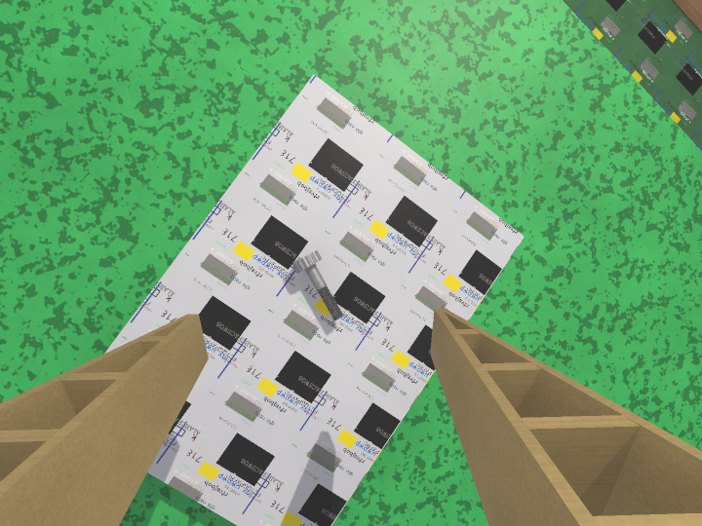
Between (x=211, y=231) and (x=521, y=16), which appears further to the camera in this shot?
(x=521, y=16)

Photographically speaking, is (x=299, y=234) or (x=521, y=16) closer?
(x=299, y=234)

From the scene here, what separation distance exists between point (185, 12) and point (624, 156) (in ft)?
0.941

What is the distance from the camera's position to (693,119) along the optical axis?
3.160 feet

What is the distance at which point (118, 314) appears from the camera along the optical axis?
17.3 centimetres

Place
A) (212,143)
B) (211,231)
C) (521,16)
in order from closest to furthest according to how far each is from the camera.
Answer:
(211,231) < (212,143) < (521,16)

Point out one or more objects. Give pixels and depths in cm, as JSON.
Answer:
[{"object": "book", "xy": [274, 335], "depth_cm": 16.1}, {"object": "bolt", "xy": [318, 281], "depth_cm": 15.3}]

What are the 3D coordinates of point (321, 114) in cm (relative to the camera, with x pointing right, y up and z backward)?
(-1.6, 7.8, -16.3)

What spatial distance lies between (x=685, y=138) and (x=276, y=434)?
32.3 centimetres

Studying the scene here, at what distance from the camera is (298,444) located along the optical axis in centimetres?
16.2

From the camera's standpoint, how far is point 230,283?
15.8 cm

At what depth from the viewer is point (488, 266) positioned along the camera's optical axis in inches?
6.83

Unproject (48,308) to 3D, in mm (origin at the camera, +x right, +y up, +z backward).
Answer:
(-164, -25, -169)

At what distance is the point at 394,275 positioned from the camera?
168mm

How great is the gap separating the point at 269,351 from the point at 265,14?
192mm

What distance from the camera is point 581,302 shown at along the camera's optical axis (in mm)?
205

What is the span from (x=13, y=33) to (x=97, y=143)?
2.79 inches

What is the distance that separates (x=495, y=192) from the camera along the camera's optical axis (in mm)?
198
